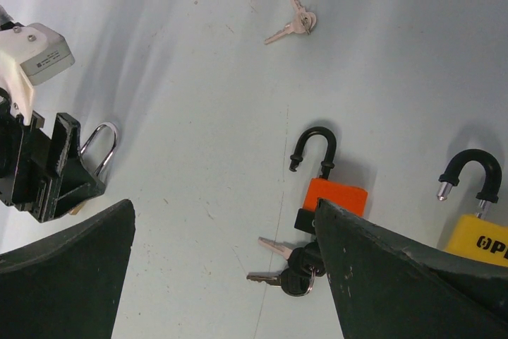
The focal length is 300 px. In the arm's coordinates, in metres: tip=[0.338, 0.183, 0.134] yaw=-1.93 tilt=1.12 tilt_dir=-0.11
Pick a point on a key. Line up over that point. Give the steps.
Key: pixel (294, 284)
Spot straight below the gripper: (289, 213)
Offset right in the image ≈ 0.003 m
Offset up in the image ≈ -0.056 m
Image right, in the arm's axes = (cos(yaw), sin(yaw)) = (cos(-1.93), sin(-1.93)) = (-0.352, -0.936)
Image up, in the arm's axes = (-sin(yaw), cos(yaw)) = (0.936, -0.352)
Move = offset right * image right + offset up * image up = 0.003 * (-0.352, -0.936) + (-0.056) * (0.936, -0.352) = (-0.053, 0.017) m
Target = tip + move = (0.338, 0.183) + (-0.053, 0.017) = (0.285, 0.200) m
Length of the move = sqrt((-0.053)^2 + 0.017^2) = 0.056 m
Already lined up (within 0.02 m)? 0.056 >= 0.02, so no
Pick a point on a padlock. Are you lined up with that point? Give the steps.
Padlock: pixel (348, 195)
Spot straight below the gripper: (289, 213)
Offset right in the image ≈ 0.048 m
Offset up in the image ≈ 0.011 m
Image right, in the arm's axes = (cos(yaw), sin(yaw)) = (cos(-1.93), sin(-1.93)) = (-0.352, -0.936)
Image up, in the arm's axes = (-sin(yaw), cos(yaw)) = (0.936, -0.352)
Move = offset right * image right + offset up * image up = 0.048 * (-0.352, -0.936) + 0.011 * (0.936, -0.352) = (-0.007, -0.049) m
Target = tip + move = (0.338, 0.183) + (-0.007, -0.049) = (0.331, 0.134) m
Length of the move = sqrt((-0.007)^2 + (-0.049)^2) = 0.049 m
Lined up (within 0.02 m)? 0.049 >= 0.02, so no
